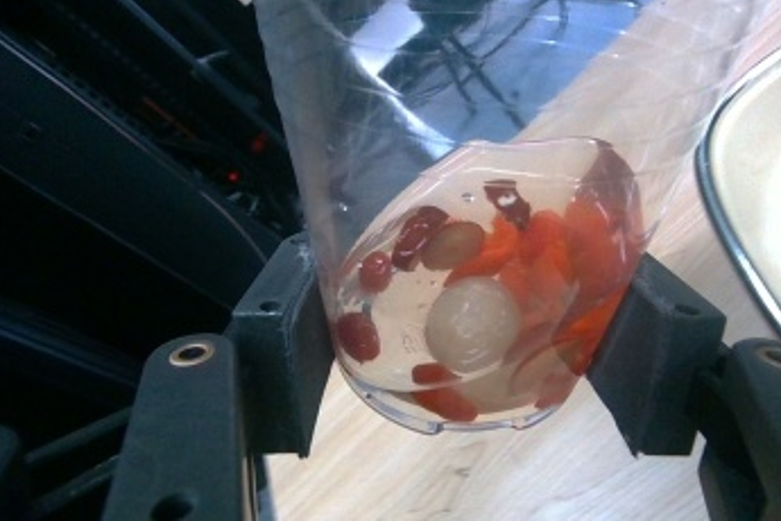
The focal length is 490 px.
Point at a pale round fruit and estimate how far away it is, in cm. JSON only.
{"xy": [474, 311], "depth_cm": 7.6}
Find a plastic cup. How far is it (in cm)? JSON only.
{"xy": [471, 216], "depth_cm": 6.9}
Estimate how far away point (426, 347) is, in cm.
8.1
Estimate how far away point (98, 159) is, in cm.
111.3
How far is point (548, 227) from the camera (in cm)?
7.0
